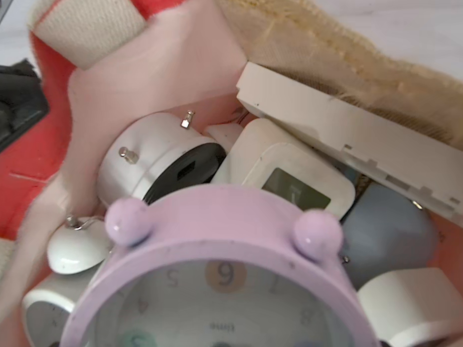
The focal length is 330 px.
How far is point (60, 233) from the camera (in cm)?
17.4
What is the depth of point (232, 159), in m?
0.214
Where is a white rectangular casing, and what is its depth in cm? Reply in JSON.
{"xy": [452, 182], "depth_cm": 15.6}
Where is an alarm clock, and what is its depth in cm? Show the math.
Location: (272, 162)
Edge pixels: (231, 148), (353, 185)
Apparent size = sqrt((353 - 231)^2 + (185 - 148)^2) = 127 px
True size ≈ 7.6 cm
Depth = focal length * true size / apparent size = 330 * 7.6 / 127 = 19.7 cm
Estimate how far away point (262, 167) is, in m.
0.198
